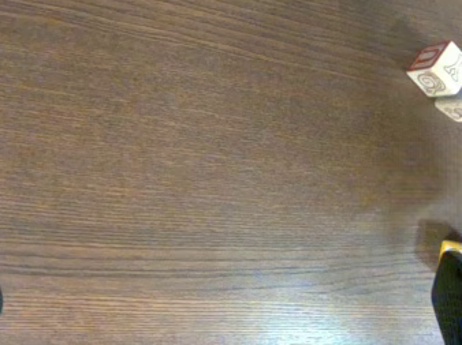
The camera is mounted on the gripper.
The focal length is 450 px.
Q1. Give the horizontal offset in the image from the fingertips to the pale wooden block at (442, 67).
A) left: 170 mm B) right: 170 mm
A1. B) right: 170 mm

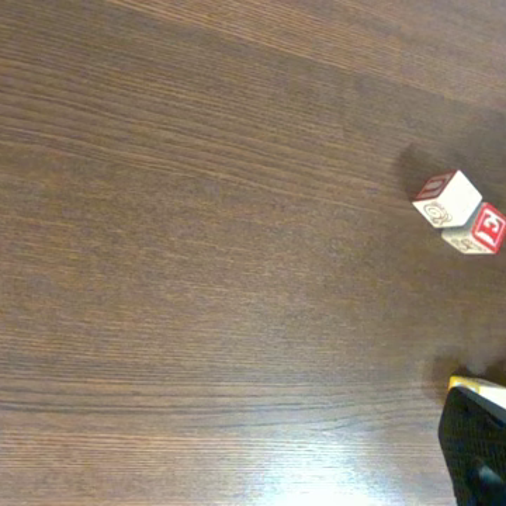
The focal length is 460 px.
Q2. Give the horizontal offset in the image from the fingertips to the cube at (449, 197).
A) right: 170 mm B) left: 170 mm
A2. A) right: 170 mm

